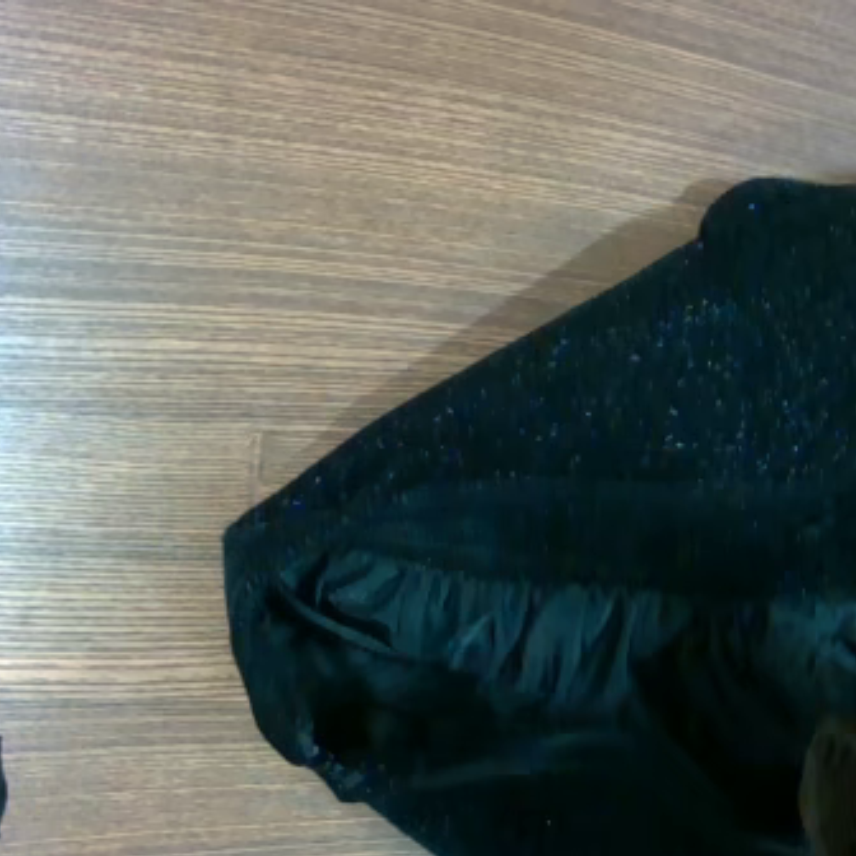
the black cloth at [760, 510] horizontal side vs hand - Right.
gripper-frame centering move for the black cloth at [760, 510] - Right: 13 centimetres and down: 8 centimetres.
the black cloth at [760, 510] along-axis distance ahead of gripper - 20 centimetres.
